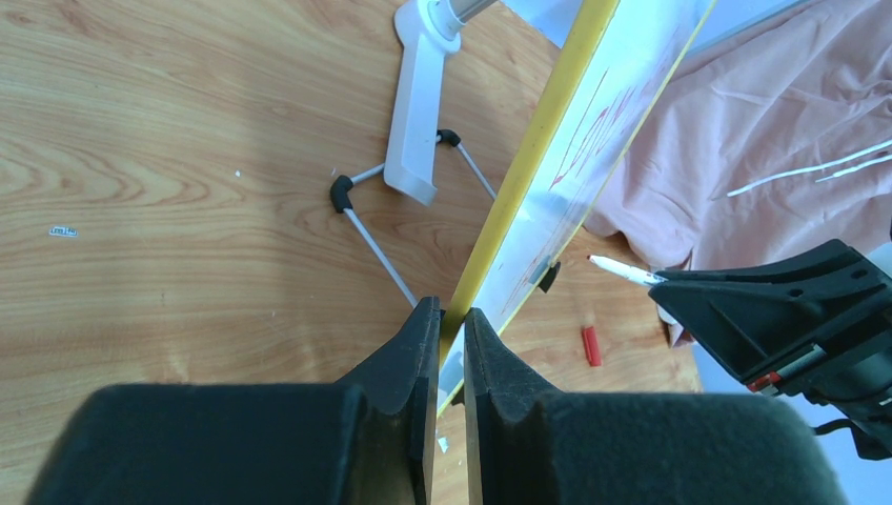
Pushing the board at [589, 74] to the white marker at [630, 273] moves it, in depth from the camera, farther
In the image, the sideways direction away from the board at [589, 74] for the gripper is left.
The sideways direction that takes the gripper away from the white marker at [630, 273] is left.
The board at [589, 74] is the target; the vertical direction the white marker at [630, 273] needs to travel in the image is up.
